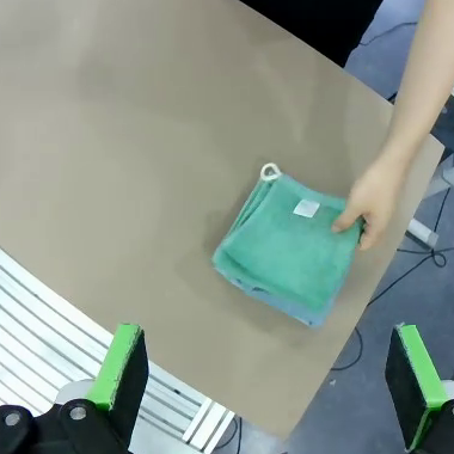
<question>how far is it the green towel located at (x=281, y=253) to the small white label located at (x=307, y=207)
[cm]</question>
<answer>8.1</answer>
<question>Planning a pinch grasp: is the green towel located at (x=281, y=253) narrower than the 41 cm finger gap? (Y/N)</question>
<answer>Y</answer>
